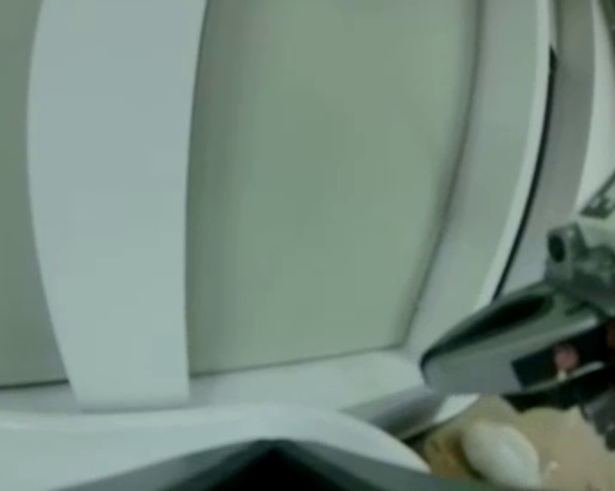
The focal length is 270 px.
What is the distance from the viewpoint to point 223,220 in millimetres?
542

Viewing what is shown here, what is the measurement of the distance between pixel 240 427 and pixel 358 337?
0.511 m

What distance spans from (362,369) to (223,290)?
0.506 meters

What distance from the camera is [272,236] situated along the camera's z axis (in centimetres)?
60.1

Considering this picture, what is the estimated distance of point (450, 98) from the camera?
73.9 centimetres

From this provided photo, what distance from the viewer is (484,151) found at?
76.1 cm

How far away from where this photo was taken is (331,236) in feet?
2.213

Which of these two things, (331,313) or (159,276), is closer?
(159,276)

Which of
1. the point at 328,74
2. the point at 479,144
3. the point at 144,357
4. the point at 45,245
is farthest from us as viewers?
the point at 479,144

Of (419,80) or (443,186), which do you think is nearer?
(419,80)

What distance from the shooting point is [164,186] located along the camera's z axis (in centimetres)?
32.9

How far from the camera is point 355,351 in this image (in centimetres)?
84.8

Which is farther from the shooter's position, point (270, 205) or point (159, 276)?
point (270, 205)

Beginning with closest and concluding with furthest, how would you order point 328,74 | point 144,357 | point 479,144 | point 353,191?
point 144,357 → point 328,74 → point 353,191 → point 479,144

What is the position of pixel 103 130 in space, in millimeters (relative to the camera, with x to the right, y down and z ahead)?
(-238, -153, 274)

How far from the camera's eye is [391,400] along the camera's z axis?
69.9 centimetres

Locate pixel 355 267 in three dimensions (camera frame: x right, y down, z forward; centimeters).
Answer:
(13.0, 5.7, 73.9)

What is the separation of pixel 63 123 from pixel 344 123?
0.525 metres

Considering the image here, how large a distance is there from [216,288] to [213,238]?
0.115 m

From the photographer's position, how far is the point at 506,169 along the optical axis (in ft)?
2.335

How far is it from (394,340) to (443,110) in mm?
756

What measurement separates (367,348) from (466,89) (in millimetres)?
883

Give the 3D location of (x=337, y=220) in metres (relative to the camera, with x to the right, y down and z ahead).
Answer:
(0.072, -0.061, 0.669)
